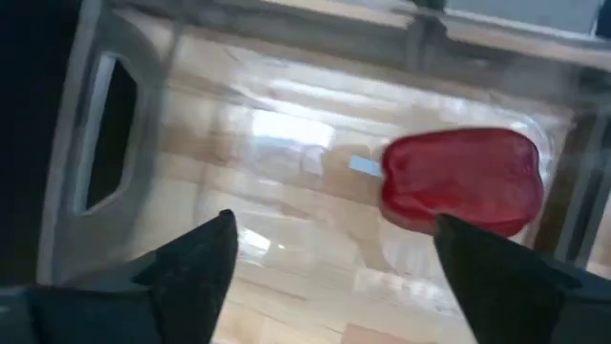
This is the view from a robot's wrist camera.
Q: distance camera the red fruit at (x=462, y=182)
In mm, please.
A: 166 mm
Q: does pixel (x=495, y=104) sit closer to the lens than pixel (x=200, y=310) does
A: no
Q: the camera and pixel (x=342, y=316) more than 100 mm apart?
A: yes
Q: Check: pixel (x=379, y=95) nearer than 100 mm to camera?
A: no
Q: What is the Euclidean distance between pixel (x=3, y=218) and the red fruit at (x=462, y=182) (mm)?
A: 228 mm
